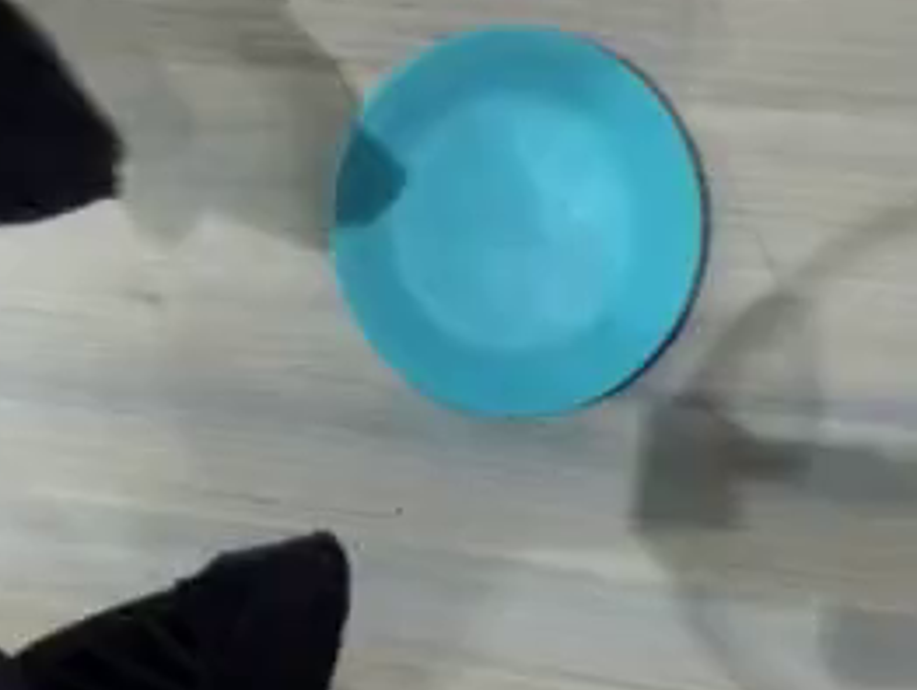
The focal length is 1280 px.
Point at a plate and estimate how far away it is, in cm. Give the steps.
Position in the image: (519, 218)
Opposite edges: (519, 26), (519, 415)
Span in pixels = 415 - 26 = 389 px
True span ≈ 11.4 cm
Depth = focal length × true span / span in pixels = 1280 × 11.4 / 389 = 37.5 cm
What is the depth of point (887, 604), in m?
0.389
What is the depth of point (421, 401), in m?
0.406
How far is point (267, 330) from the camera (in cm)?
41.2
